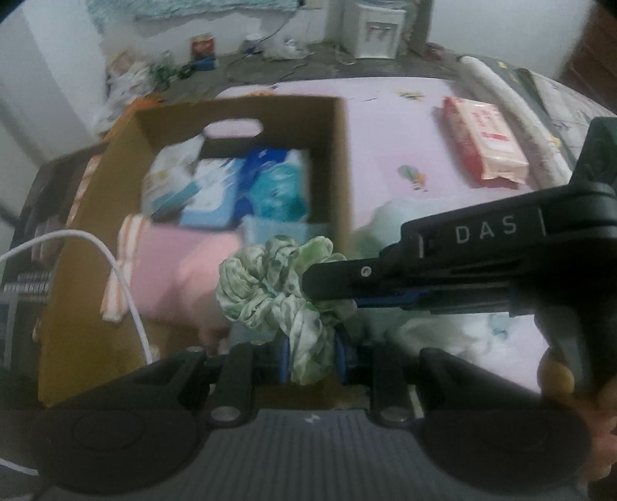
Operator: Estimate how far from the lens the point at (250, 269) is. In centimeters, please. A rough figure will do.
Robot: 14 cm
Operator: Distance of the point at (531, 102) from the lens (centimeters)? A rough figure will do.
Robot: 39 cm
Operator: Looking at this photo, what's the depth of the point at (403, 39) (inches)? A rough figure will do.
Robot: 51 in
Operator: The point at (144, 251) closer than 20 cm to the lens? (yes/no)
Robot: no
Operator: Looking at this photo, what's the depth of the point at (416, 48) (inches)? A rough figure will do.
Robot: 53 in
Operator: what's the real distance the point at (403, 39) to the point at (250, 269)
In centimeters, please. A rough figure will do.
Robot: 187 cm
